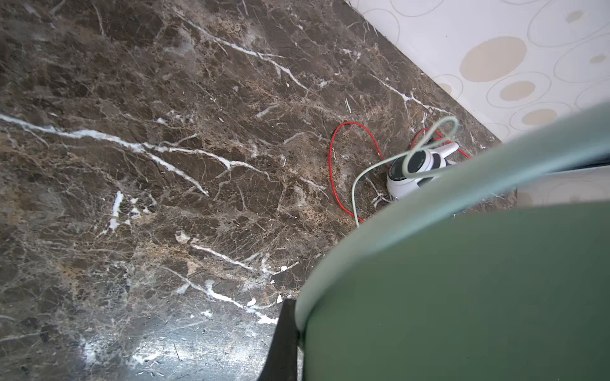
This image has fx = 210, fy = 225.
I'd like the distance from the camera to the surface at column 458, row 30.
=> 16.3 in.
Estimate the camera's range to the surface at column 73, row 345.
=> 8.3 in.
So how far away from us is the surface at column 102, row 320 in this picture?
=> 8.7 in.
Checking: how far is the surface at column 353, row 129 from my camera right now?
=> 15.4 in.
